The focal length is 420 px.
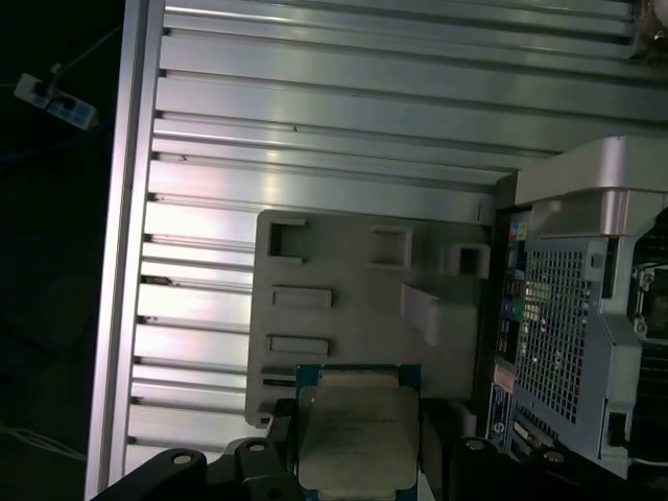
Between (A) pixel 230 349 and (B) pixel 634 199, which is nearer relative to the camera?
(B) pixel 634 199

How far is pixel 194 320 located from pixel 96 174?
1.02 m

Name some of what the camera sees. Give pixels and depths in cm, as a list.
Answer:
- tray (344,314): 39.3 cm
- CPU (355,439): 14.7 cm
- table (314,104): 39.6 cm

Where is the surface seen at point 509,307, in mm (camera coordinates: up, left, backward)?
(-45, -159, -368)

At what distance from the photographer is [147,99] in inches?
15.45

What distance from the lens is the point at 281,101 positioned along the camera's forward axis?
395mm

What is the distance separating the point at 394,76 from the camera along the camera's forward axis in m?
0.40

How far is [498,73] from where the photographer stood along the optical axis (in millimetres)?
397

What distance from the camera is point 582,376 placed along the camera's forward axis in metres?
0.26

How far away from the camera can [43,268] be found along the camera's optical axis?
1208 mm

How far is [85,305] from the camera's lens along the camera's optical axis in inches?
47.85

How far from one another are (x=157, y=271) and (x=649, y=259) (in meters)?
0.47

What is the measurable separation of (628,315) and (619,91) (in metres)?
0.22

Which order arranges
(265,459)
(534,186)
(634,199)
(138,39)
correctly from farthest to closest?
(138,39)
(534,186)
(634,199)
(265,459)

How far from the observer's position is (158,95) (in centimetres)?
39.2

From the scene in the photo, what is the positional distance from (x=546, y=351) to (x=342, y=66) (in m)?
0.31

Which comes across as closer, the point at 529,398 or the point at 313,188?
the point at 529,398

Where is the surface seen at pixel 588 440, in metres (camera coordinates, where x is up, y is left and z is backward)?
(-0.111, -0.153, -0.245)
